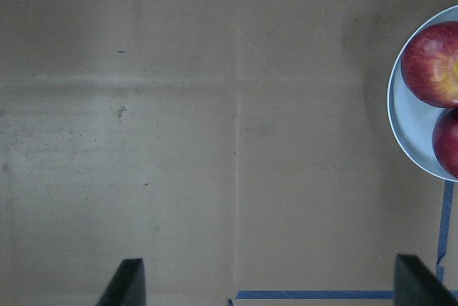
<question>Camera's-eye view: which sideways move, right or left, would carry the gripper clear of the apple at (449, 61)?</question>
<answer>Left</answer>
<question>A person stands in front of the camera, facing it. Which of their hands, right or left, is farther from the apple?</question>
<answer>Right</answer>
